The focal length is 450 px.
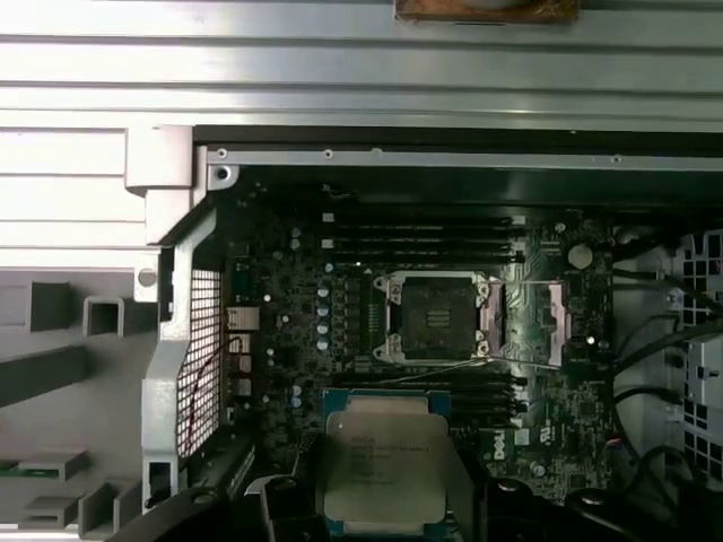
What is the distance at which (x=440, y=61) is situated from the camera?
0.385m

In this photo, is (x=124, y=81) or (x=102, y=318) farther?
(x=124, y=81)

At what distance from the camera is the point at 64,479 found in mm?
343

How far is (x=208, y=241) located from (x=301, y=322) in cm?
13.9

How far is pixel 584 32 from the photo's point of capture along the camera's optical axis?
0.386 metres

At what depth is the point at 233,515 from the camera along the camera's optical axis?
0.105 m

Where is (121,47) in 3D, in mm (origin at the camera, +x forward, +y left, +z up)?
(380, 205, 197)

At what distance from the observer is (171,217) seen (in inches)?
8.34

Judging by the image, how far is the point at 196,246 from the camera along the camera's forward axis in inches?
8.85

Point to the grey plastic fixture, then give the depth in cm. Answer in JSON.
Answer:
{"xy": [44, 374], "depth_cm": 32.5}

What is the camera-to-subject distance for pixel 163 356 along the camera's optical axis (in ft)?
0.703

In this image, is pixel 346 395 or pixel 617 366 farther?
pixel 617 366

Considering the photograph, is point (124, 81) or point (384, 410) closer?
point (384, 410)

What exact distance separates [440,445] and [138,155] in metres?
0.184

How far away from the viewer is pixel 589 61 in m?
0.386

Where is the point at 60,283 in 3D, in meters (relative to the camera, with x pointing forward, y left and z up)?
(0.362, 0.245, -0.006)

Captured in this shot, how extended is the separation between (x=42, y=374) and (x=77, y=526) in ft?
0.426

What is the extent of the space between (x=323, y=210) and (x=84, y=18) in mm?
270
